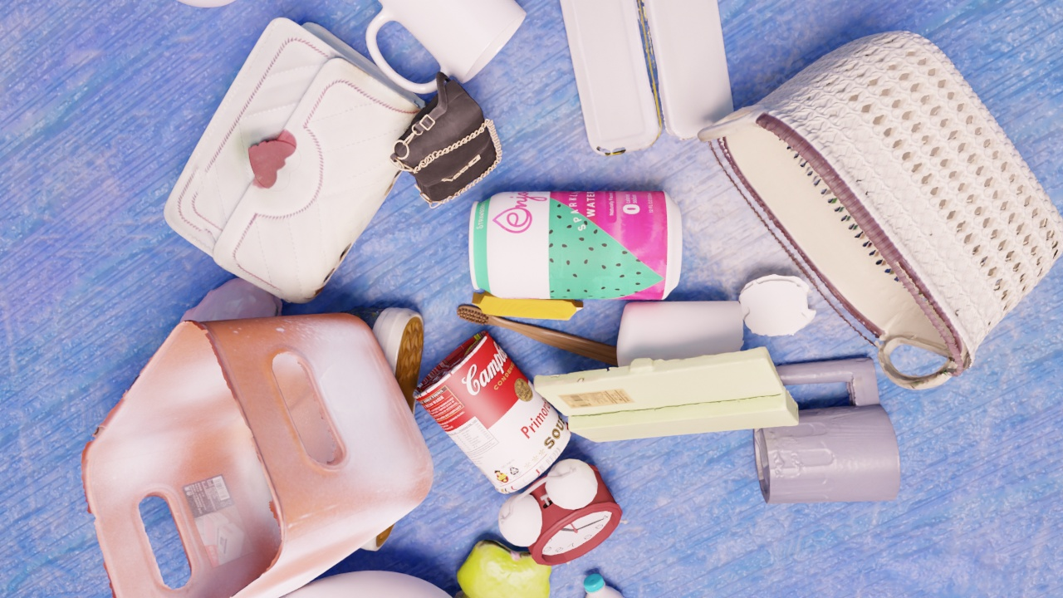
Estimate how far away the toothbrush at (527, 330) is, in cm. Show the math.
Edges: (457, 308), (616, 357)
True span across the line of sight ≈ 15.0 cm
Apparent span = sqrt((616 - 457)^2 + (357 - 308)^2) = 166 px
Focal length ≈ 760 px
Distance from the camera = focal length * true span / apparent span = 760 * 15.0 / 166 = 68.7 cm
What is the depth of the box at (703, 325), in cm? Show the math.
Edges: (615, 348), (812, 309)
True span across the line of sight ≈ 16.8 cm
Apparent span = sqrt((812 - 615)^2 + (348 - 309)^2) = 201 px
Distance from the camera = focal length * true span / apparent span = 760 * 16.8 / 201 = 63.5 cm
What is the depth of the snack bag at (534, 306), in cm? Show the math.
Edges: (472, 301), (580, 309)
True span across the line of sight ≈ 9.7 cm
Apparent span = sqrt((580 - 472)^2 + (309 - 301)^2) = 108 px
Distance from the camera = focal length * true span / apparent span = 760 * 9.7 / 108 = 68.3 cm
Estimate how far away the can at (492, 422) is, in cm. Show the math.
Edges: (445, 357), (544, 471)
True span across the line of sight ≈ 13.3 cm
Apparent span = sqrt((544 - 445)^2 + (471 - 357)^2) = 151 px
Distance from the camera = focal length * true span / apparent span = 760 * 13.3 / 151 = 66.9 cm
